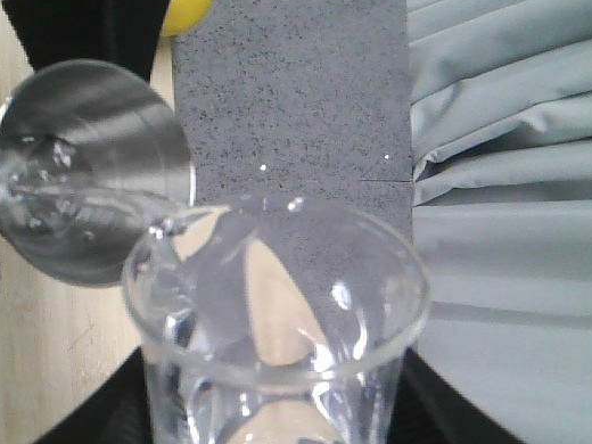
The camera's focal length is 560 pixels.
**Before I do anything, I need to know how wide the jigger at x=87, y=162 is. I need it in inches.**
Something like 1.7 inches.

